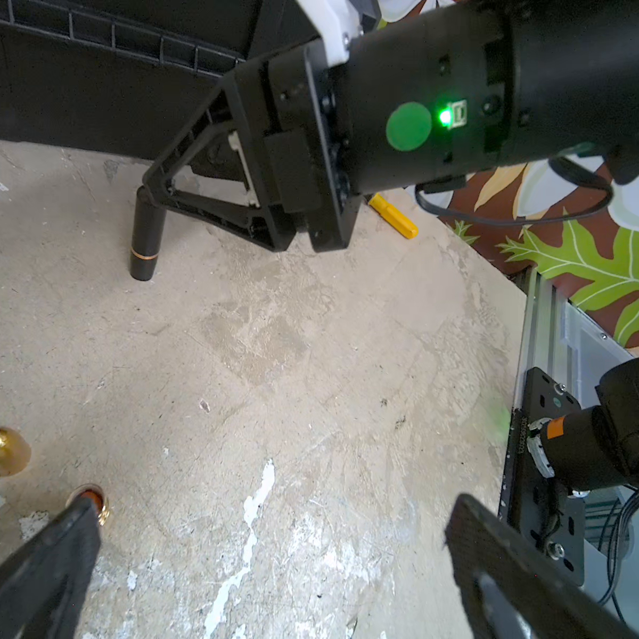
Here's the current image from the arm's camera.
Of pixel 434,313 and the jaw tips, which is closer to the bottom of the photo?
the jaw tips
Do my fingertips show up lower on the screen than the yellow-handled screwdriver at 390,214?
yes
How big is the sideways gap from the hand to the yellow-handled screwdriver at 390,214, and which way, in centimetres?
14.4 to the right
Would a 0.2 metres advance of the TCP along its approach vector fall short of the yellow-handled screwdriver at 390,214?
yes
